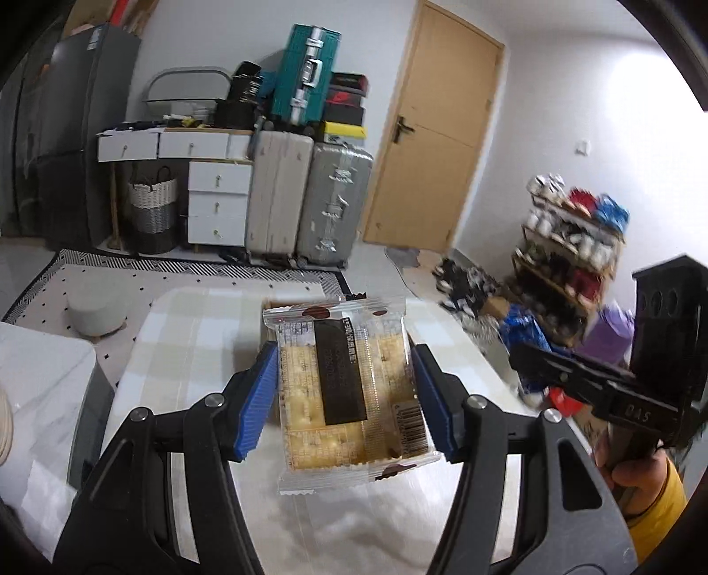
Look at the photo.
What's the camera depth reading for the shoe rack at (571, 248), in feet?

The depth of the shoe rack at (571, 248) is 3.8 feet.

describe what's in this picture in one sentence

a black gripper holds a clear packet of crackers or biscuits over a checkered table, in a room with suitcases, a white drawer unit, a wooden door and a rack full of shoes.

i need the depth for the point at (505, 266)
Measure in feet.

The z-distance from the camera to the point at (505, 266) is 6.6 feet.

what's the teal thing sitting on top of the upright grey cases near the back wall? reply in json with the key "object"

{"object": "suitcase"}

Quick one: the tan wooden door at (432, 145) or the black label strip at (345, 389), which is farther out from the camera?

Checking the black label strip at (345, 389) against the tan wooden door at (432, 145), the farther from the camera turns out to be the tan wooden door.

